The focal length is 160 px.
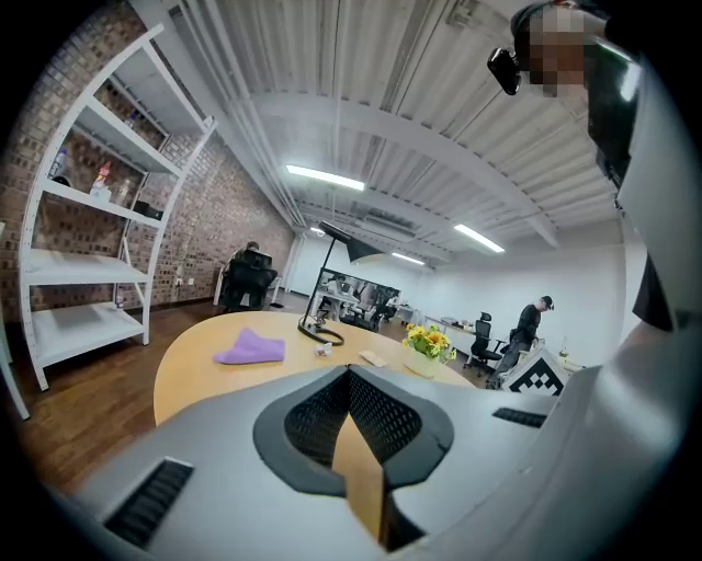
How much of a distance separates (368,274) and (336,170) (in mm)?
3944

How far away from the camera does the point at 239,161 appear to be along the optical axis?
2.040m

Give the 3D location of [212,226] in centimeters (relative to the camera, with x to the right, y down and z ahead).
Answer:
(-205.1, -82.5, 201.8)

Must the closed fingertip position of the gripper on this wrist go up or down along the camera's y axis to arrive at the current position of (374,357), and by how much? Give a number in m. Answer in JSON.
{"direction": "down", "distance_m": 0.231}

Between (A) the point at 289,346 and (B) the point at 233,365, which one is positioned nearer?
(B) the point at 233,365

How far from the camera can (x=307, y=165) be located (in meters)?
2.800

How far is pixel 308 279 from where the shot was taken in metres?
5.839

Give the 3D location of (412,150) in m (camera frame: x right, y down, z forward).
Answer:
(0.854, -1.770, 1.839)

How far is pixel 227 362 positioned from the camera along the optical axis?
295 mm

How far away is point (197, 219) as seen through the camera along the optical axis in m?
1.697

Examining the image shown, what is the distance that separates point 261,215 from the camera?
11.149ft

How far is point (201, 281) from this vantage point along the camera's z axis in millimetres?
2068

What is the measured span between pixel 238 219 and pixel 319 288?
77.74 inches

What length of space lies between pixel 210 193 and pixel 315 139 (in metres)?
1.726

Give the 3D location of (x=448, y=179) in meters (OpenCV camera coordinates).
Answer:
(1.517, -1.581, 2.125)

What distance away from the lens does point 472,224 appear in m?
3.032

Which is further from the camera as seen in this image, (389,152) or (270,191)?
(270,191)

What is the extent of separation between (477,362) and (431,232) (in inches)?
135.16

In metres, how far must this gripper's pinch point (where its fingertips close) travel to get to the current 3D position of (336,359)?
0.449

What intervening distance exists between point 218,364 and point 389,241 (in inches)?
221.36

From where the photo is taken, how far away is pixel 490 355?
244.6 cm

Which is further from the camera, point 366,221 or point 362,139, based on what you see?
point 366,221

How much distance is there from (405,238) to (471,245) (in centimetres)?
172.0

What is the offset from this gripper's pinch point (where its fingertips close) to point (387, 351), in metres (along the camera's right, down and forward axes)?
(0.166, 0.268, 0.614)

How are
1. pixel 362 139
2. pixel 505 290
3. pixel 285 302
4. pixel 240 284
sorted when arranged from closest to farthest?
pixel 240 284
pixel 362 139
pixel 505 290
pixel 285 302

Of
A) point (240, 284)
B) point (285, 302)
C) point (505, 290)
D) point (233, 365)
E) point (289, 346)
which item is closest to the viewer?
point (233, 365)

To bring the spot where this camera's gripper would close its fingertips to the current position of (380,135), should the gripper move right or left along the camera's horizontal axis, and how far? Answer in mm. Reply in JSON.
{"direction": "right", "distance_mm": 321}
